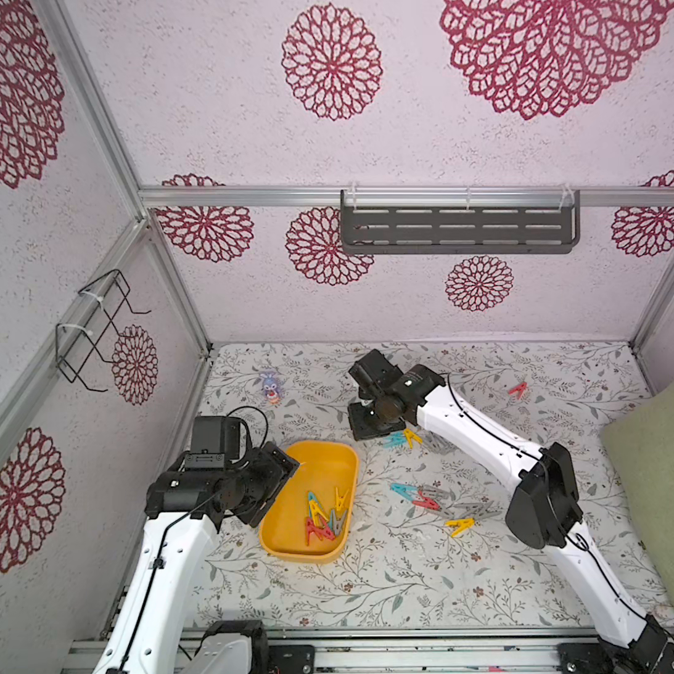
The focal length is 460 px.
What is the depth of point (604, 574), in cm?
63.7
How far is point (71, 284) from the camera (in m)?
0.782
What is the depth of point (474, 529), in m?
0.916
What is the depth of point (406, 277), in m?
1.134
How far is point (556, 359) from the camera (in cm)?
121.1
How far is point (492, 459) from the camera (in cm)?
61.3
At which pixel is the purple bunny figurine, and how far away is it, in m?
(270, 388), 1.099 m
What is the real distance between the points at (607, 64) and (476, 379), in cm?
67.8
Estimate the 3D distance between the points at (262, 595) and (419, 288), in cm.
76.6
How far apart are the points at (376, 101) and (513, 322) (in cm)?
64.2
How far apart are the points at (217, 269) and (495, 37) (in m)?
0.749
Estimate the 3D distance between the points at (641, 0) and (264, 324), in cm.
100.5
